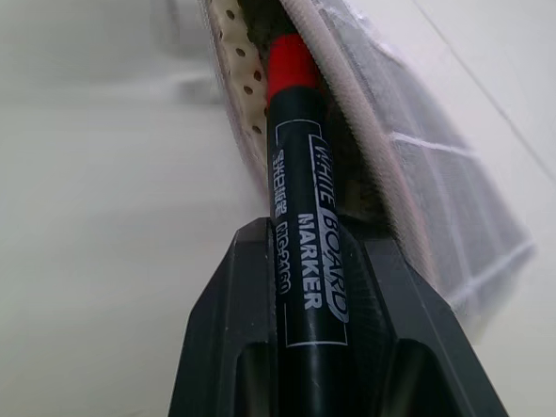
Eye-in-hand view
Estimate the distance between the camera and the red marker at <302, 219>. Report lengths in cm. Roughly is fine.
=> 8 centimetres
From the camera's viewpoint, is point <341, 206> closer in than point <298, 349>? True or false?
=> false
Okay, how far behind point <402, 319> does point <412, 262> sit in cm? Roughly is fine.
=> 2 centimetres
